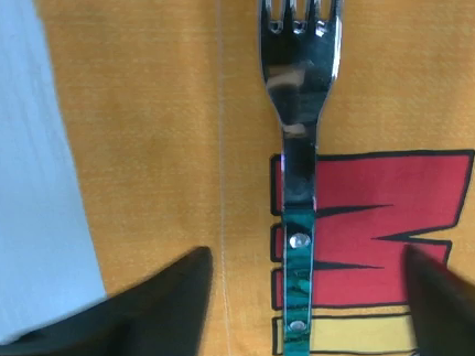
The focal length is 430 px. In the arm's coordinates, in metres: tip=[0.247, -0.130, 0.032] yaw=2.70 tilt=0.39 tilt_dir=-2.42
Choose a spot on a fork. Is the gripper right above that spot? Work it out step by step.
Fork: at (300, 49)
Going straight down, the gripper lands at: (300, 240)
Gap right in the image ≈ 0.001 m
Gap up in the image ≈ 0.068 m
Image right, in the arm's axes = (cos(yaw), sin(yaw)) = (cos(2.70), sin(2.70)) = (-0.904, 0.427)
Image up, in the arm's axes = (-sin(yaw), cos(yaw)) = (-0.427, -0.904)
Move = gap right * image right + gap up * image up = 0.001 * (-0.904, 0.427) + 0.068 * (-0.427, -0.904) = (-0.030, -0.061) m
Target = tip + move = (0.247, -0.130) + (-0.030, -0.061) = (0.217, -0.191) m
Distance to move = sqrt((-0.030)^2 + (-0.061)^2) = 0.068 m
Lined up (within 0.02 m)? 0.068 >= 0.02, so no
